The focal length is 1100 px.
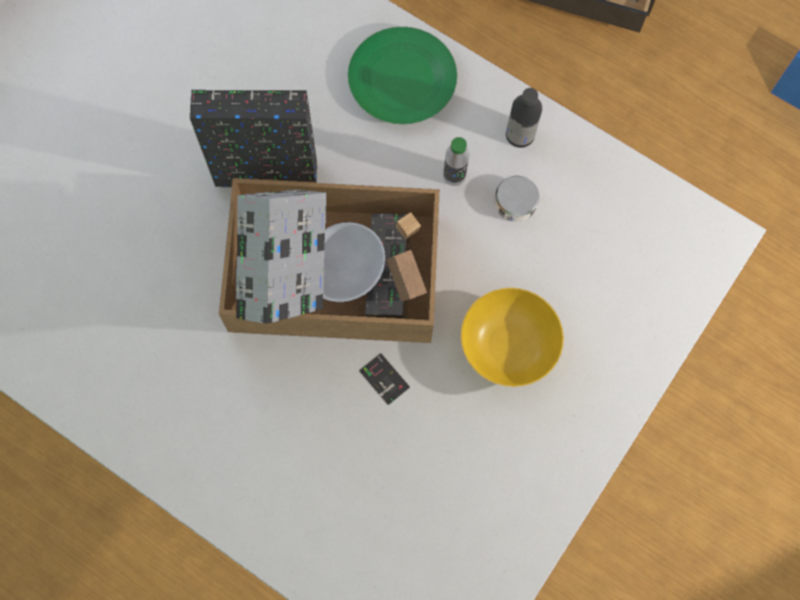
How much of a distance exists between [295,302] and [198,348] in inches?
10.55

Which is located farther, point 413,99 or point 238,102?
point 413,99

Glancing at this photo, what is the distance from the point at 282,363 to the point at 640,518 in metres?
1.277

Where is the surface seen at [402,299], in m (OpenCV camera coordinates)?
(0.004, -0.001, 1.981)

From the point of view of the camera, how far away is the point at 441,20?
10.891 ft

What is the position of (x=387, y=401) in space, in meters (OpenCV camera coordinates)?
(-0.023, 0.186, 2.016)

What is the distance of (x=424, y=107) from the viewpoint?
218.7 cm

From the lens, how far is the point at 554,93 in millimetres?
3249

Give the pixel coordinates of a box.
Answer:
(255,134)

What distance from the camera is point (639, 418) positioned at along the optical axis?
2.013m

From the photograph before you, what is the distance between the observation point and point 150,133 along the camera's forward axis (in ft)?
7.136

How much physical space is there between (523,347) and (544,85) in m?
1.424

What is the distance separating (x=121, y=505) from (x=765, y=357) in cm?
177.5

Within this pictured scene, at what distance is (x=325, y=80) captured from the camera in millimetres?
2214

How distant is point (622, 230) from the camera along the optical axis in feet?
6.966

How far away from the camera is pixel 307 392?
2.021 meters

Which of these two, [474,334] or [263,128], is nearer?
[263,128]

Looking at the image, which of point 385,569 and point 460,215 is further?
point 460,215
